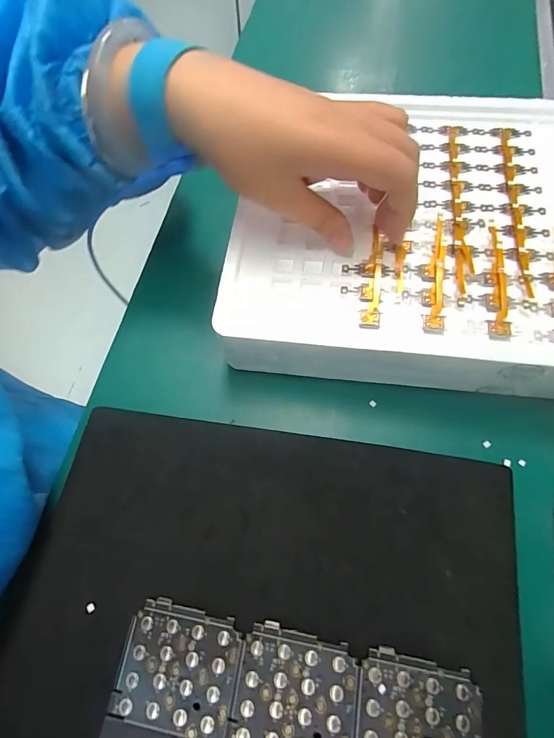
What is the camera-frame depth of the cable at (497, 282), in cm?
21.9
